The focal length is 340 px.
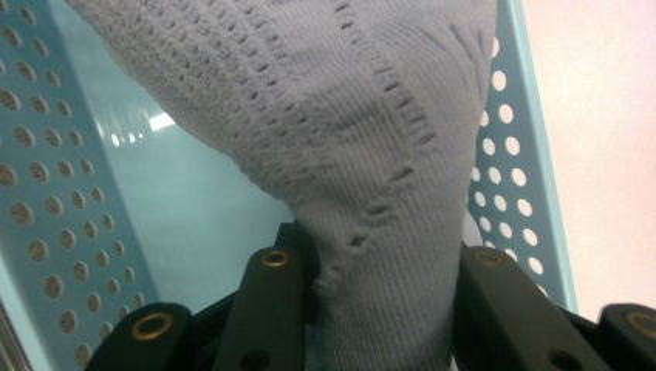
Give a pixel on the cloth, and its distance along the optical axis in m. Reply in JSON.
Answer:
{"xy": [364, 155], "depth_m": 0.067}

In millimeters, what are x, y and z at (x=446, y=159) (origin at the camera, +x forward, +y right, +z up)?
(68, 24, 5)

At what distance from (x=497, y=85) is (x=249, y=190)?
142 mm

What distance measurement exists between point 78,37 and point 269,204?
0.453 feet

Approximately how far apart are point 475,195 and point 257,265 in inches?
6.02

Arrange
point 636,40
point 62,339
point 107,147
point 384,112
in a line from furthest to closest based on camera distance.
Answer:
1. point 636,40
2. point 107,147
3. point 62,339
4. point 384,112

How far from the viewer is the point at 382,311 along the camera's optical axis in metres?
0.07

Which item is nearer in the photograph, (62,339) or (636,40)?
(62,339)

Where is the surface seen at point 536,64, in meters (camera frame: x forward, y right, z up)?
(0.228, 0.142, 0.083)

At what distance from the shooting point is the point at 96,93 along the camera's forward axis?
0.18 metres

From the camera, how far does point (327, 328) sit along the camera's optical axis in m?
0.07

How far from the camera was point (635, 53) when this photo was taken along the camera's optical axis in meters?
0.24

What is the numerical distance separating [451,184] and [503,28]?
103mm

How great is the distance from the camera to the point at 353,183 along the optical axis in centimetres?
6.8

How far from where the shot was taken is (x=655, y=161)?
9.96 inches

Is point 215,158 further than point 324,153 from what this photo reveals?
Yes

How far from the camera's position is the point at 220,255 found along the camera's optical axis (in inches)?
8.06

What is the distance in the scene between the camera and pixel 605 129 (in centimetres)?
24.3
